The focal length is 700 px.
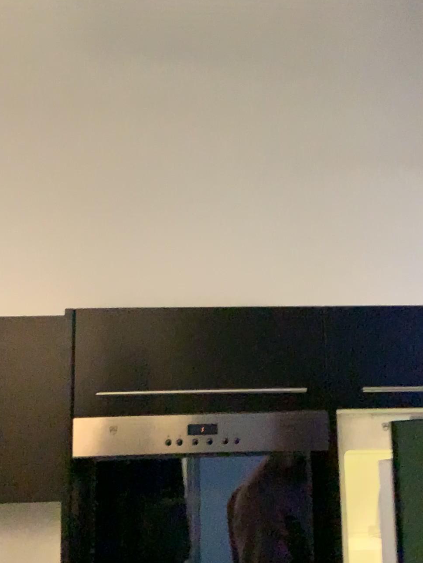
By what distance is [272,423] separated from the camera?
5.07 feet

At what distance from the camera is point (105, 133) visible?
2.17 m

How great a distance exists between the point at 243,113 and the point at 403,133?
0.53 metres

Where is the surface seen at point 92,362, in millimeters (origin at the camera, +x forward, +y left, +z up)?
(1506, 255, -172)

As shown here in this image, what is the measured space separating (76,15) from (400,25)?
107 cm

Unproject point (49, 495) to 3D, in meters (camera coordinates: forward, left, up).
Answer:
(1.74, 0.40, -0.53)

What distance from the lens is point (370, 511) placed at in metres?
1.37

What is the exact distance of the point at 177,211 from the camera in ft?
7.11

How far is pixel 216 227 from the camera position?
2170 millimetres

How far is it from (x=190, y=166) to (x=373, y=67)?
70 cm

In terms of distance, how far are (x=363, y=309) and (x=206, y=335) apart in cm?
39

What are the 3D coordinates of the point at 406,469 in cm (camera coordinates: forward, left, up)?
(111, -31, -30)

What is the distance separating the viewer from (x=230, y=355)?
1.53 metres

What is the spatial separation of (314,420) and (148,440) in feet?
1.19

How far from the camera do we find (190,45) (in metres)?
2.23

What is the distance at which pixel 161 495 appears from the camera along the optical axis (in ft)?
10.5

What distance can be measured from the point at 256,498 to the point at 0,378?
81cm

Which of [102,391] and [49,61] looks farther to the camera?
[49,61]

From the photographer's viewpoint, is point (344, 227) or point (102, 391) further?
point (344, 227)

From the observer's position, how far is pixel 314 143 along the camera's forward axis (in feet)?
7.33
